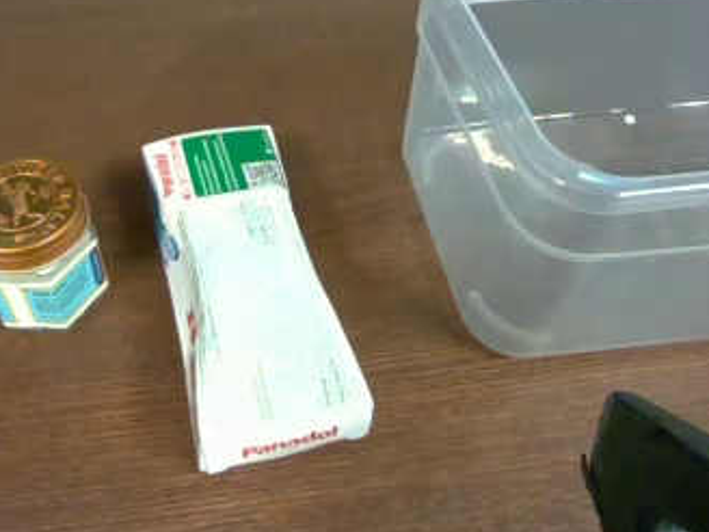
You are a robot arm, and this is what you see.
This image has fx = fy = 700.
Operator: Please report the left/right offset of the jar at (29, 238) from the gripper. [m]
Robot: Something like 0.070 m to the left.
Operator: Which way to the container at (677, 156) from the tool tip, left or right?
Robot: I'd say right.
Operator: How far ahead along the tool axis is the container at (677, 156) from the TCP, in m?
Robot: Something like 0.211 m.
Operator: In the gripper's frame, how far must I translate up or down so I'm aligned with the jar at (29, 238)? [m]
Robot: Shift 0.037 m down.
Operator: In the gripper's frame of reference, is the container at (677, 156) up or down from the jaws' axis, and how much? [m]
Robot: It's 0.051 m down in the gripper's frame.
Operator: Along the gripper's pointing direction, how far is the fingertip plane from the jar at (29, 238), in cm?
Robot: That'd be 11.6 cm.
